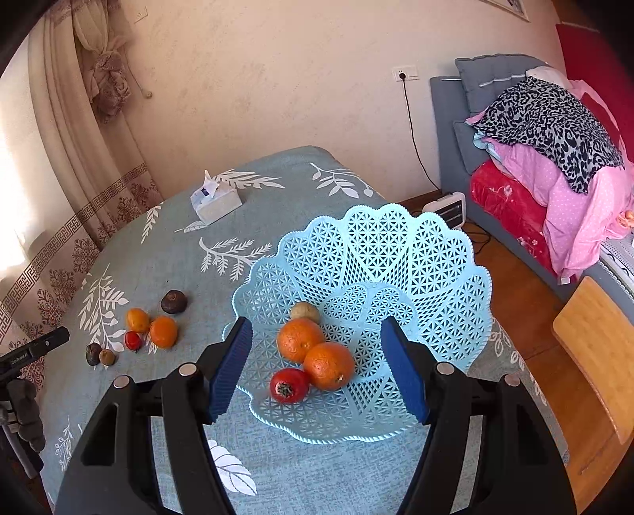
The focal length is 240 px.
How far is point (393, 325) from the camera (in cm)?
10.5
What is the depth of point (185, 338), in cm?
26.5
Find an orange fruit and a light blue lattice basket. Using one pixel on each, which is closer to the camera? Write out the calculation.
Orange fruit: at (300, 335), depth: about 19.2 cm
Light blue lattice basket: at (366, 267), depth: about 25.2 cm
Comparison: 19.2 < 25.2
Closer to the camera: orange fruit
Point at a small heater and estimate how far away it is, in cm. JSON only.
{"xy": [450, 208], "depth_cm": 120.8}
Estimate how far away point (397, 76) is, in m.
1.052
